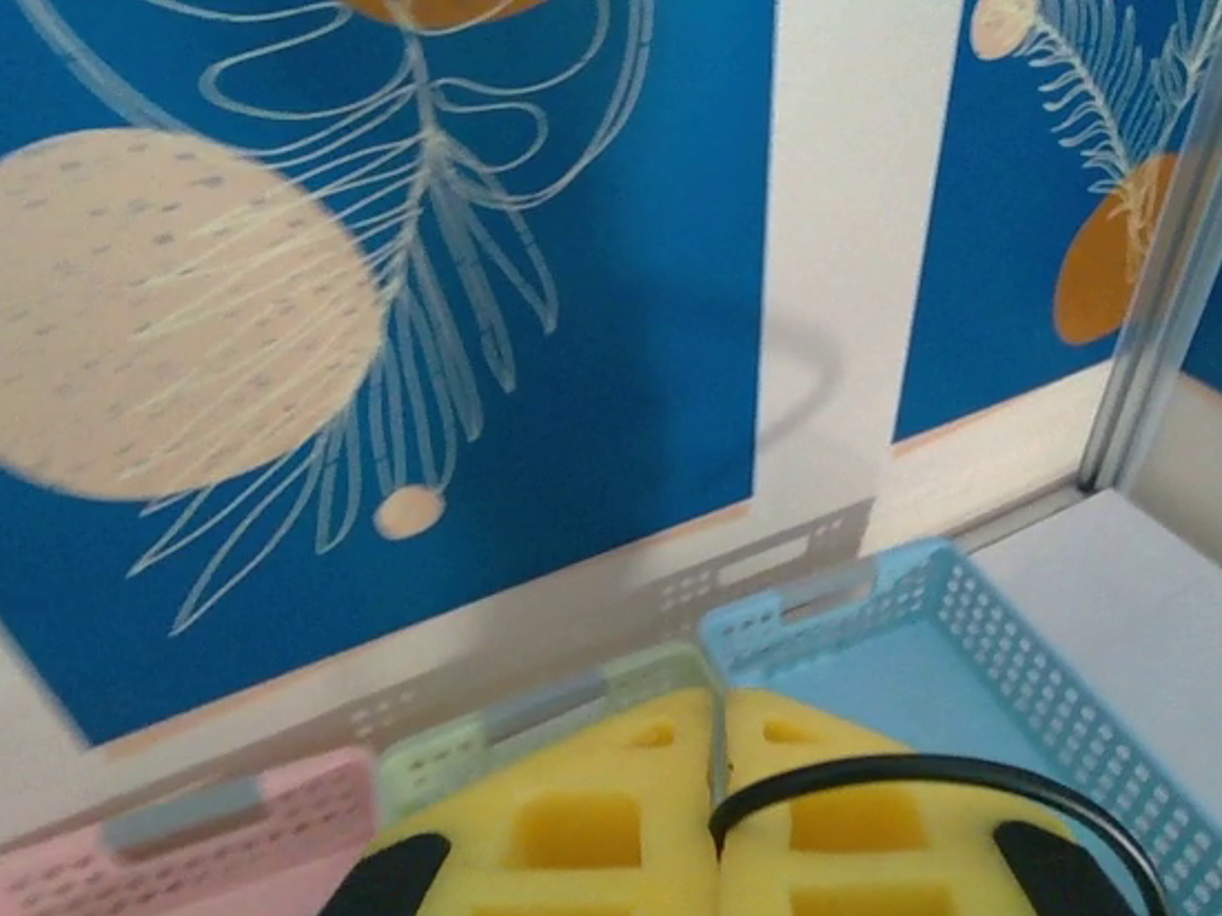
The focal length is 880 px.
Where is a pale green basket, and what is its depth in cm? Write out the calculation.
Position in the image: (438, 761)
Edge pixels: (377, 789), (706, 662)
Size in pixels = √((706 − 377)² + (789 − 662)²) = 353 px
Real size ≈ 20.8 cm
Depth = focal length × real size / size in pixels = 880 × 20.8 / 353 = 51.9 cm
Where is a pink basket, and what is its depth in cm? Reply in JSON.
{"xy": [251, 883], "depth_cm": 51.9}
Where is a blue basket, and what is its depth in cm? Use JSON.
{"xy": [925, 657], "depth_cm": 65.9}
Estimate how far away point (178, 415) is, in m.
0.390
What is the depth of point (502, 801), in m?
0.069
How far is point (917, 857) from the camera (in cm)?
6.1
